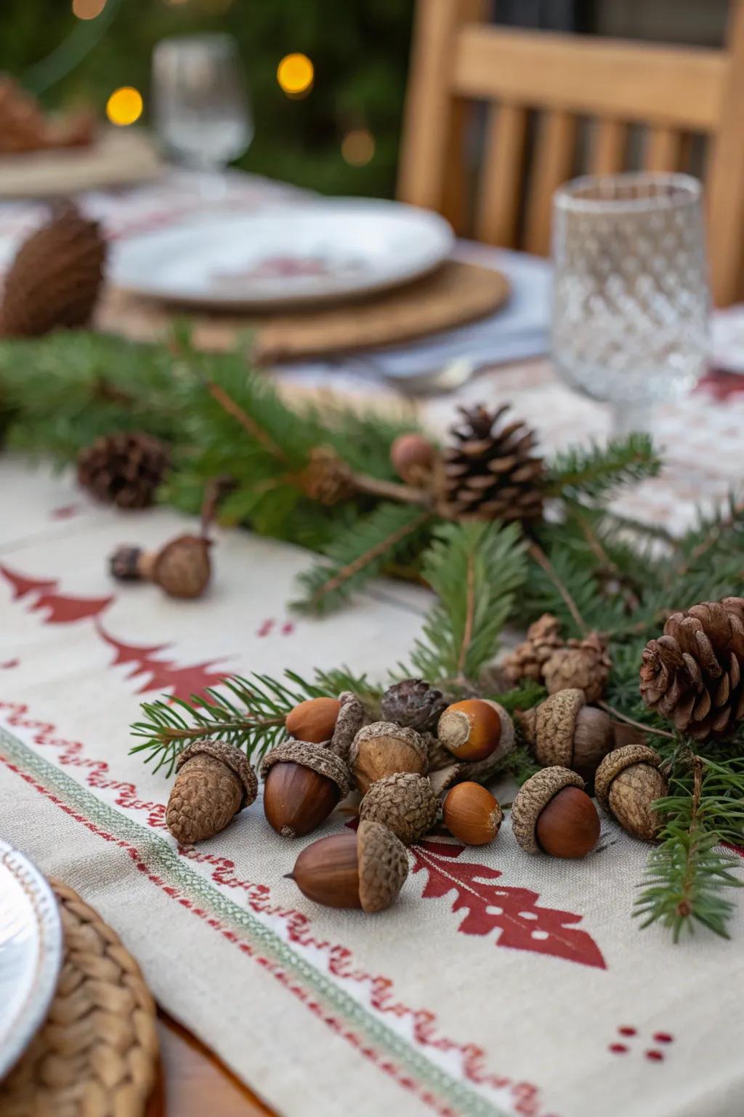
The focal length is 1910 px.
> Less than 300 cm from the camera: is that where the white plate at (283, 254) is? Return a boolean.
True
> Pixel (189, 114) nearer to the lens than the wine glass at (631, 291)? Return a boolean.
False
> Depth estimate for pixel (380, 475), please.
Estimated at 97.4 cm.
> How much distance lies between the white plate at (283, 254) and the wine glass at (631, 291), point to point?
Estimated: 45.0 cm.
